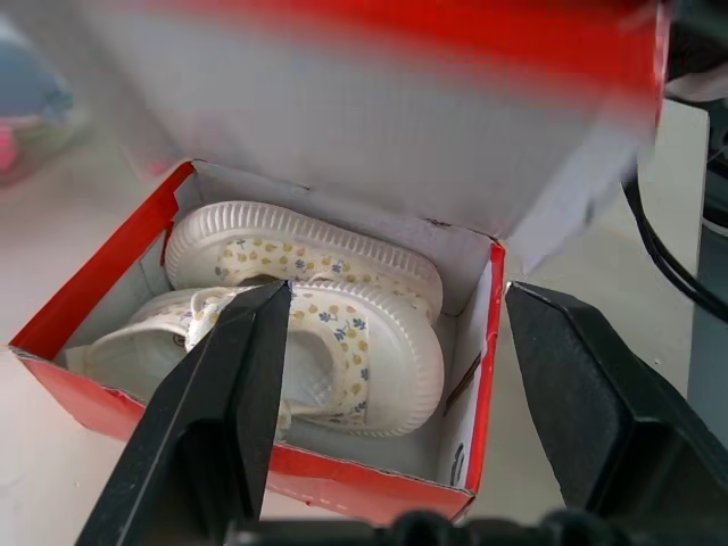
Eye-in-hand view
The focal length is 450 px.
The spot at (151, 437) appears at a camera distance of 6 cm.
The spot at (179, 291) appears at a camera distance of 20 cm.
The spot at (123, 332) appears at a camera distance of 17 cm.
